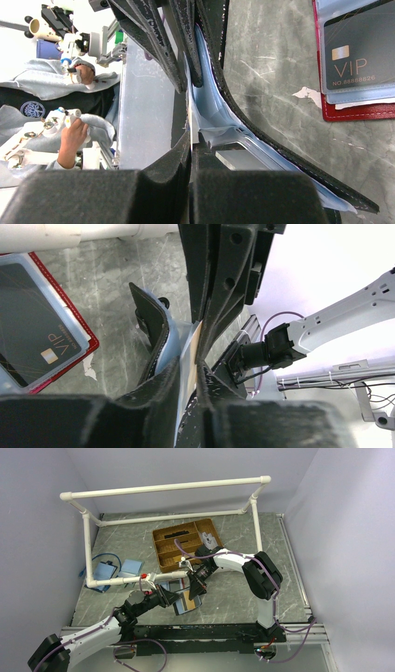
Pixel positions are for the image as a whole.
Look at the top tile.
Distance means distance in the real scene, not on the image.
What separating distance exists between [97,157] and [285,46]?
3.122 feet

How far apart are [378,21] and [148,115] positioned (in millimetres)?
429

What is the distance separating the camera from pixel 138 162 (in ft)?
1.72

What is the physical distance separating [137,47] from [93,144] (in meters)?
0.62

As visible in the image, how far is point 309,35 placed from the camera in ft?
0.57

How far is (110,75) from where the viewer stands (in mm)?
1005

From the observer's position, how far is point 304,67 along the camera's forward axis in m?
0.18

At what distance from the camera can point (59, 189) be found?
0.03 metres

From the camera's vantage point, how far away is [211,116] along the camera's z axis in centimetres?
11.4

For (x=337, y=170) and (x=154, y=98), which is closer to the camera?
(x=337, y=170)

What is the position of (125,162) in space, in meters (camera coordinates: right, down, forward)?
(-0.236, 0.162, 0.629)

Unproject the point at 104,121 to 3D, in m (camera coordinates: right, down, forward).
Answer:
(-0.491, 0.053, 1.023)

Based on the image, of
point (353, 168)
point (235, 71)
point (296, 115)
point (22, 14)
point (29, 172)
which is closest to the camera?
point (353, 168)

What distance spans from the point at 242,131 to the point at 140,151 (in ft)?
1.51

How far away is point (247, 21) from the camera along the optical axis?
9.27 inches

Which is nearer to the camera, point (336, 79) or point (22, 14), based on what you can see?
point (336, 79)

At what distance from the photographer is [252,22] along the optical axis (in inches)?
9.05
